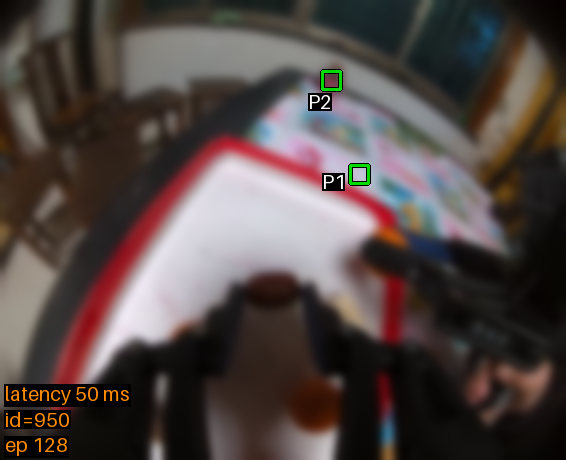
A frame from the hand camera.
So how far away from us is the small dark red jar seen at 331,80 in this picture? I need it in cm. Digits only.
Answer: 43.9
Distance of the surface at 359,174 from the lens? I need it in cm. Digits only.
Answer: 28.3
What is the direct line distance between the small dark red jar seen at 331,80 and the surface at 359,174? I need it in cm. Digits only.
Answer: 34.1
